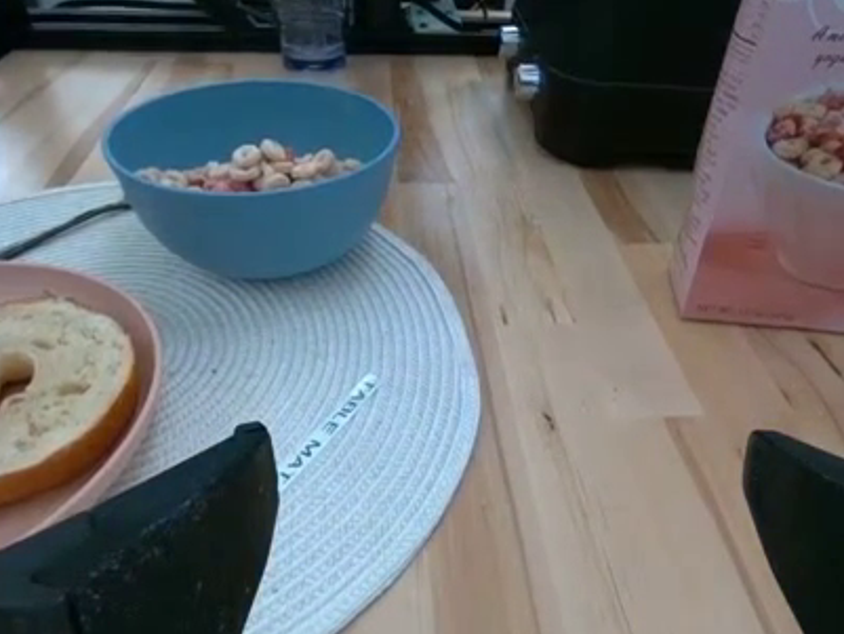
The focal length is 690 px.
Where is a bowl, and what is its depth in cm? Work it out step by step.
Position in the image: (249, 234)
Opposite edges: (118, 180), (390, 180)
Size in pixels = 390 − 118 = 272 px
Physical size ≈ 12.7 cm
Depth = focal length × physical size / size in pixels = 690 × 12.7 / 272 = 32.2 cm
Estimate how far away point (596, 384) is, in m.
0.326
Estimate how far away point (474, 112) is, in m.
0.579
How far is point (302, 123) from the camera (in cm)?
41.2
